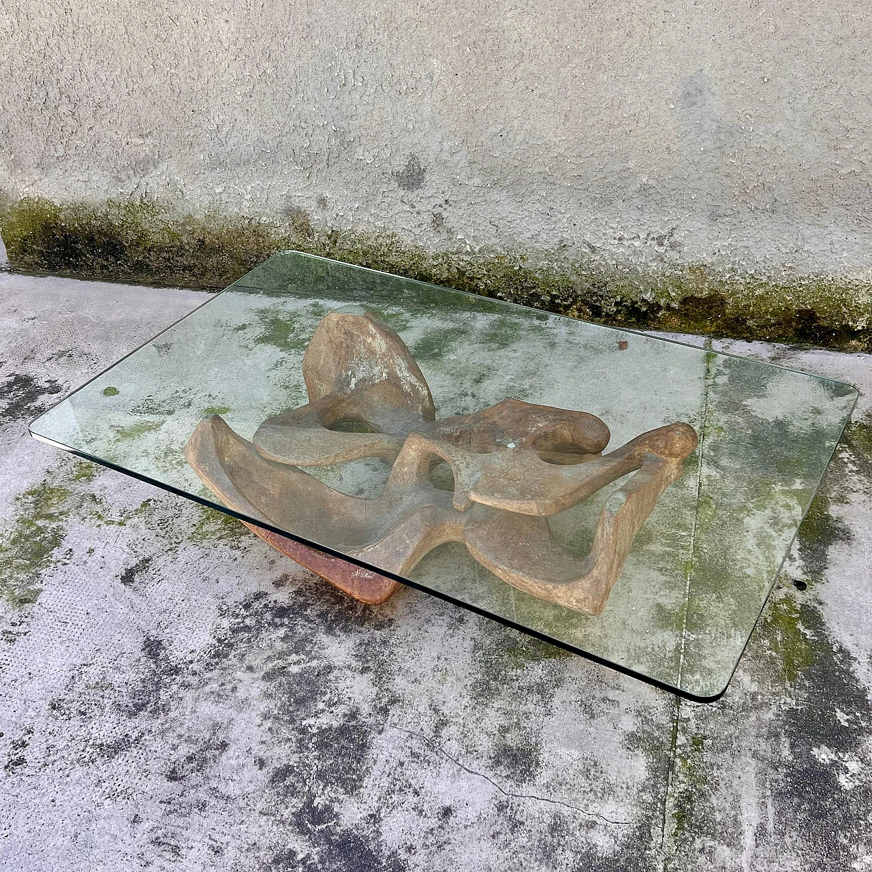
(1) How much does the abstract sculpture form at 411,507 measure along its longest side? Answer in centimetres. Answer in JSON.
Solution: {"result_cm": 80}
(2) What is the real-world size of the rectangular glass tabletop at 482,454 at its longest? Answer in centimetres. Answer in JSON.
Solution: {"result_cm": 125}
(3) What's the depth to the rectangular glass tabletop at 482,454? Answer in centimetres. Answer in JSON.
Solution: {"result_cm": 220}
